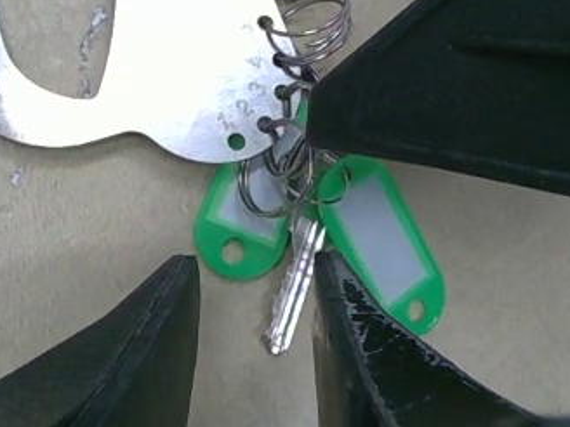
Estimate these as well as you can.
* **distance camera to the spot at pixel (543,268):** 0.207 m.
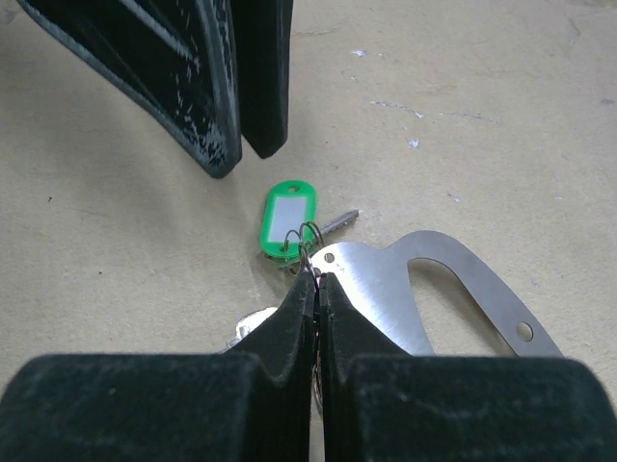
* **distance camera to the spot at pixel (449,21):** 0.272 m.
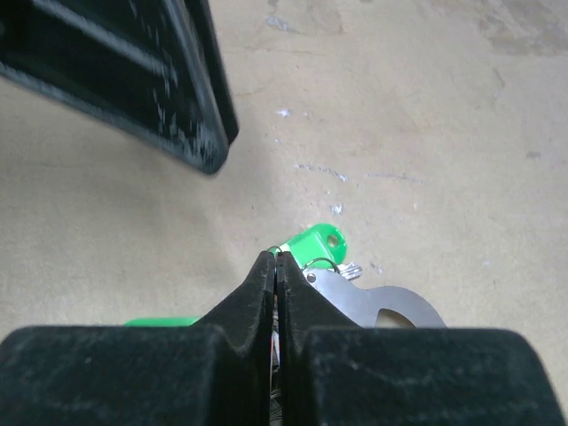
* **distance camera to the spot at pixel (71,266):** 0.170 m.
